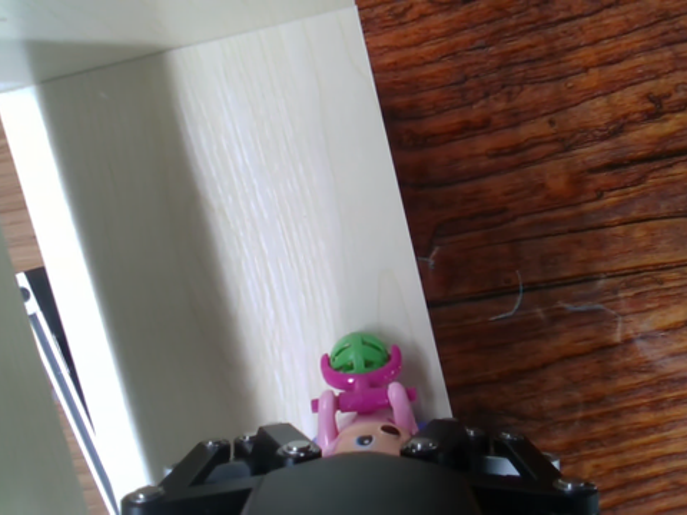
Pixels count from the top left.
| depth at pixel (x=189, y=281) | 30.5 cm |
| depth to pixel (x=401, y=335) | 30.4 cm |
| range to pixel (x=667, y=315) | 55.9 cm |
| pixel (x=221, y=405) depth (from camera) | 31.3 cm |
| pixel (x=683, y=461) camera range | 57.5 cm |
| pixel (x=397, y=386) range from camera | 26.1 cm |
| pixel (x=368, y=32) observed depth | 54.1 cm |
